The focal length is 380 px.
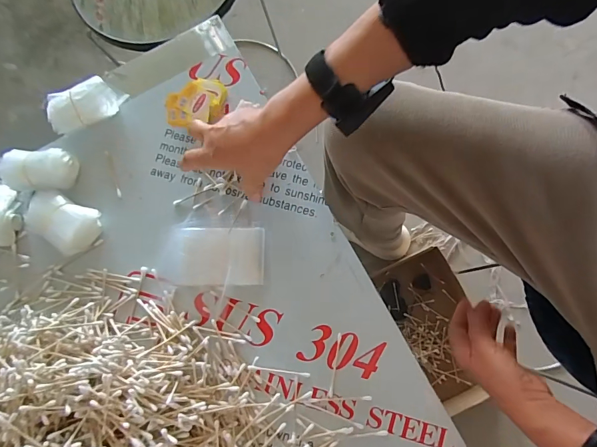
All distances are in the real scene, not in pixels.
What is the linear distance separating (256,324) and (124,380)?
148mm

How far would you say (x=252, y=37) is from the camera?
1.039m

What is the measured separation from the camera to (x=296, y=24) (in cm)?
100.8

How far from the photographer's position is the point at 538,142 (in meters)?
0.366

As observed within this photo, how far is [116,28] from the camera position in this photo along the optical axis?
593mm

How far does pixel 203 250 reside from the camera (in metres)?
0.474

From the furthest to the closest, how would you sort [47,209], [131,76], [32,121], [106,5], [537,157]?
[32,121], [106,5], [131,76], [47,209], [537,157]

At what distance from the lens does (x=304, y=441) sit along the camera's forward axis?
422 millimetres

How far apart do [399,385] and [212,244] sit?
0.276 m

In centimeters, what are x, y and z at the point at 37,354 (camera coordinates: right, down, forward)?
(-27.4, 13.9, 42.0)

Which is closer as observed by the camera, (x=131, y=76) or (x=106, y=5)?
(x=131, y=76)

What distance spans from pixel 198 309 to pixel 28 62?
3.641 ft

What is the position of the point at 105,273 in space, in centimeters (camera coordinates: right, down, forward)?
(-24.2, 6.3, 49.4)

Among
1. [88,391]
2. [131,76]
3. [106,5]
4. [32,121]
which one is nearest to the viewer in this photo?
[88,391]

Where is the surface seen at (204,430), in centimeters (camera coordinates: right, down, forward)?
(-10.2, 22.7, 42.3)

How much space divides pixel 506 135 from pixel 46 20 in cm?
132.8

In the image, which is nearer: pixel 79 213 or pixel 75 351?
pixel 75 351

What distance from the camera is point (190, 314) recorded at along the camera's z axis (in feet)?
1.533

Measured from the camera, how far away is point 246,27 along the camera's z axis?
3.283ft

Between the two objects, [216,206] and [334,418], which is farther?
[216,206]

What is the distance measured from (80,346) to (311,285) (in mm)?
266

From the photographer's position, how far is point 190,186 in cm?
50.5

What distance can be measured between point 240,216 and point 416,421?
0.315m
